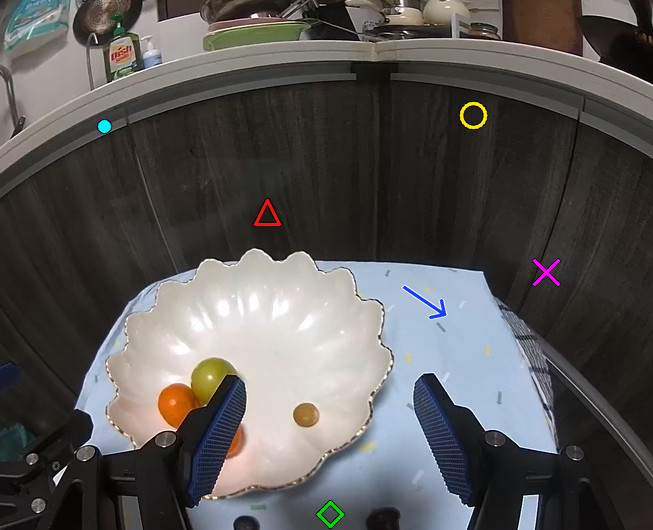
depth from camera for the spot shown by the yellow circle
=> About 352 millimeters.
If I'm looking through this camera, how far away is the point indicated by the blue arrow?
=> About 351 millimeters.
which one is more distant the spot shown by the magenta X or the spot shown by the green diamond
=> The spot shown by the magenta X.
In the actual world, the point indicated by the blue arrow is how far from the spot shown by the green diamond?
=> About 264 millimeters.
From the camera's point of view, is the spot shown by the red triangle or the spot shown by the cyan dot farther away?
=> The spot shown by the red triangle.
